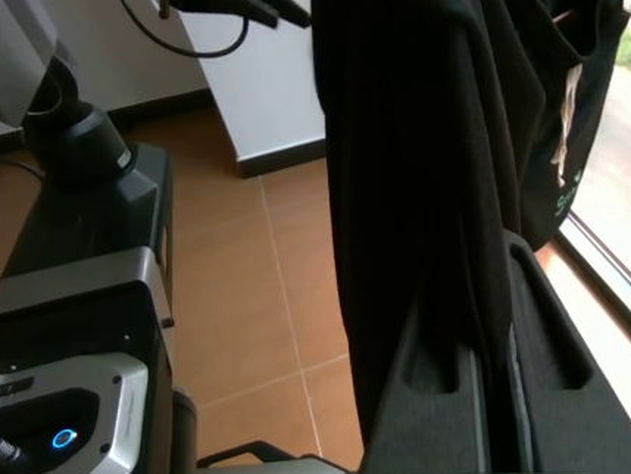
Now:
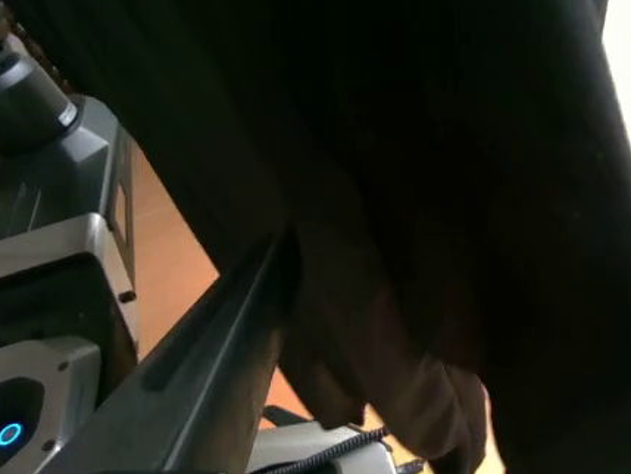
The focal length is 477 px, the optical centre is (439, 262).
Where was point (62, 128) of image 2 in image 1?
[119, 170]
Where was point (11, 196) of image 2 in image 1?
[68, 227]
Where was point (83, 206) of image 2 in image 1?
[134, 240]
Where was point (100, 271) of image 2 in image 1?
[149, 298]
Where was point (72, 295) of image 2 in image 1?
[122, 318]
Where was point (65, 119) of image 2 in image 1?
[122, 163]
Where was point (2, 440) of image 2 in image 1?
[56, 443]
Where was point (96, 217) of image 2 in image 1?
[147, 250]
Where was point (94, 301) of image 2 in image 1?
[139, 324]
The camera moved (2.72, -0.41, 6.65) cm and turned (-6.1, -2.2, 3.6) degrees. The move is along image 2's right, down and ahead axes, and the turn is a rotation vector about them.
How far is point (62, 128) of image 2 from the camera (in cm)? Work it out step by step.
Same point in image 1: (119, 170)
Lens distortion: too large to triangulate
Depth ~ 48.3 cm
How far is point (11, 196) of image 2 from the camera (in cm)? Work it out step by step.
Same point in image 1: (68, 227)
Lens distortion: too large to triangulate
Depth ~ 44.8 cm
